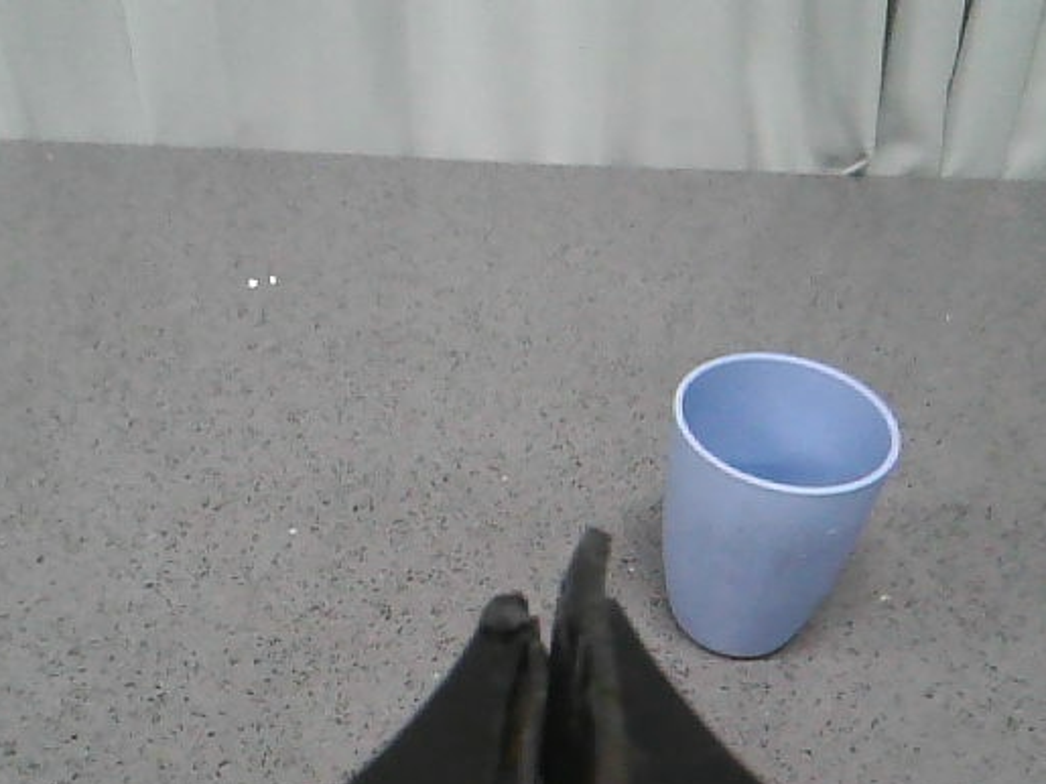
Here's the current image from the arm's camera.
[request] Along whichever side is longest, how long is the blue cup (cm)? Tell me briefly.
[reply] It's 11.7 cm long.
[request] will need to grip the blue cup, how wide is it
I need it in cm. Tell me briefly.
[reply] My estimate is 7.1 cm.
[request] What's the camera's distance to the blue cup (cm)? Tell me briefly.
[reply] It's roughly 40.2 cm from the lens.
